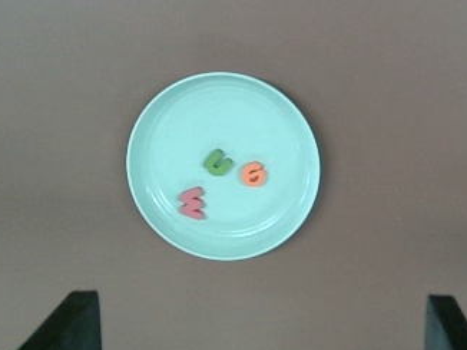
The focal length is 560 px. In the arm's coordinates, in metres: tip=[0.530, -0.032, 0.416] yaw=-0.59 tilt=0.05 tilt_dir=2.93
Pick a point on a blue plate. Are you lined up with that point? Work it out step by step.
Blue plate: pixel (238, 211)
Spot straight below the gripper: (310, 108)
Offset right in the picture ≈ -0.078 m
Offset up in the picture ≈ -0.111 m
Picture right, in the arm's axes = (cos(yaw), sin(yaw)) = (cos(-0.59), sin(-0.59)) = (0.831, -0.556)
Picture up, in the arm's axes = (-sin(yaw), cos(yaw)) = (0.556, 0.831)
Move = offset right × picture right + offset up × picture up = -0.078 × (0.831, -0.556) + (-0.111) × (0.556, 0.831) = (-0.127, -0.049) m
Target = tip + move = (0.530, -0.032) + (-0.127, -0.049) = (0.403, -0.081) m
Distance to move = √((-0.127)² + (-0.049)²) = 0.136 m
Lined up (within 0.02 m)? 0.136 ≥ 0.02, so no
